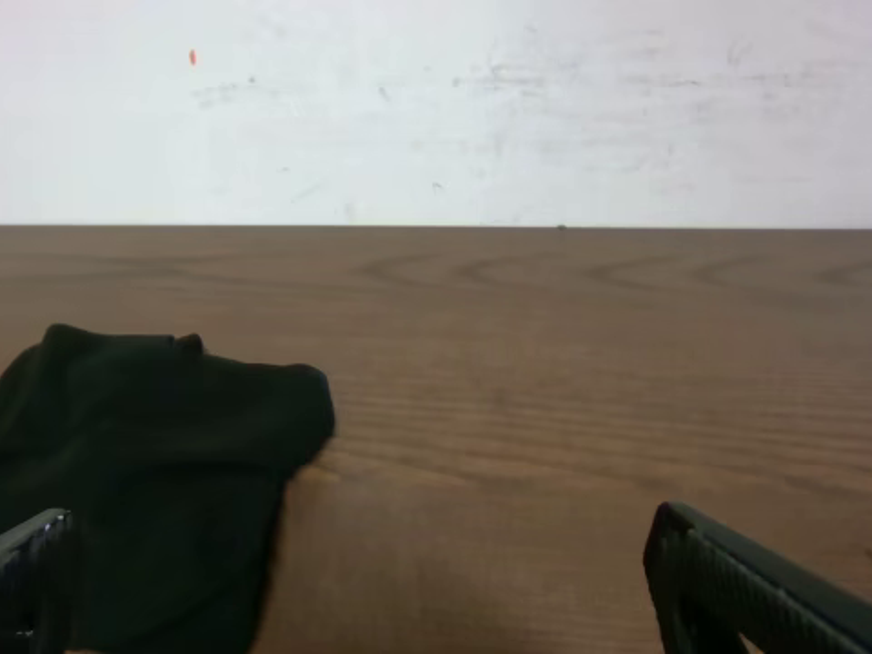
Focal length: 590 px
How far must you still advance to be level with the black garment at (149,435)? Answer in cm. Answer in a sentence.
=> The forward offset of the black garment at (149,435) from the gripper's fingertips along the gripper's axis is 14.9 cm.
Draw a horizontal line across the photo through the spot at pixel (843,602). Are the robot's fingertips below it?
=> No.
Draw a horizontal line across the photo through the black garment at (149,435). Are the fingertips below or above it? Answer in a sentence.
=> In the photo, the fingertips are below the black garment at (149,435).
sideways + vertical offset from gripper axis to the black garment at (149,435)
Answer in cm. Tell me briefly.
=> Move 9.2 cm to the left and 9.0 cm down.
